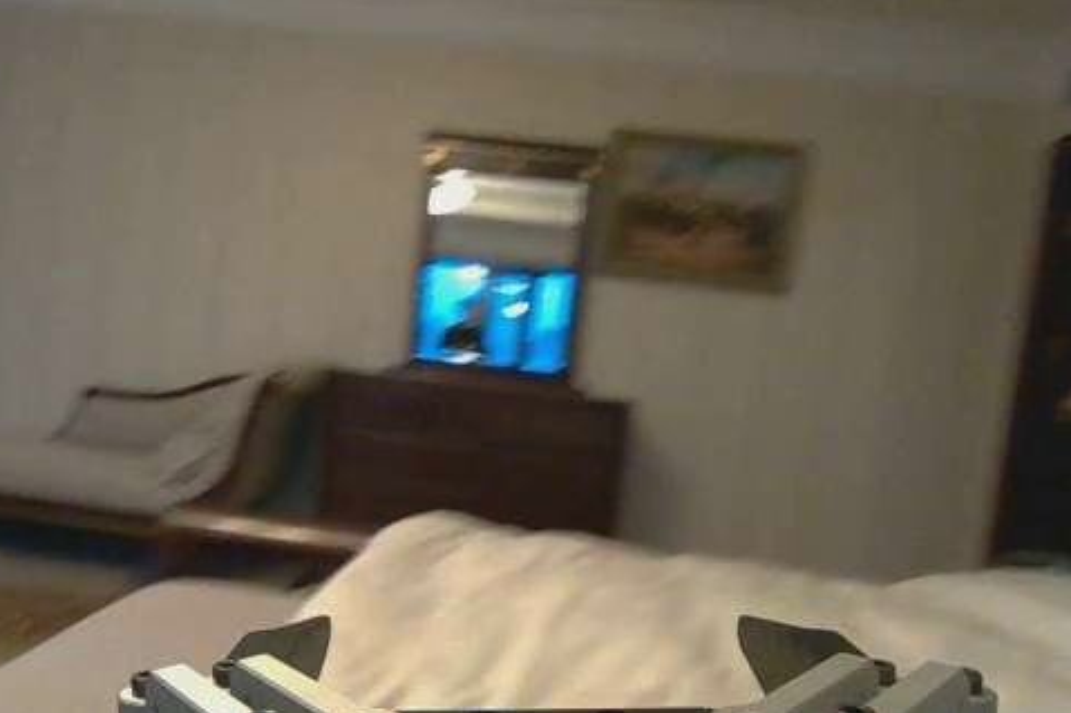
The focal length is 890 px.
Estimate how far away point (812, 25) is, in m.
3.59
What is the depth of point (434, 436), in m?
3.31
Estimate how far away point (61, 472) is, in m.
3.16
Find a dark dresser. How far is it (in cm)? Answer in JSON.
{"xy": [508, 452], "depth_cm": 329.0}
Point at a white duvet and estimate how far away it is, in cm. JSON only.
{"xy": [459, 615], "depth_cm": 120.7}
